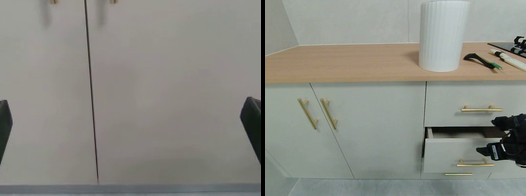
Operator: Could you estimate how far the cabinet doors located at (81, 51) is from the camera?
Robot: about 49.2 cm
Operator: In this picture, how far from the camera is the point at (96, 166)?
Robot: about 66.9 cm
Operator: What is the depth value of the point at (212, 182)?
Robot: about 74.1 cm
Operator: Farther one, the point at (61, 24) or the point at (216, 155)?
Robot: the point at (216, 155)
Operator: Judging by depth only, is the point at (120, 55) nearer to the viewer than the point at (46, 137)?
Robot: yes
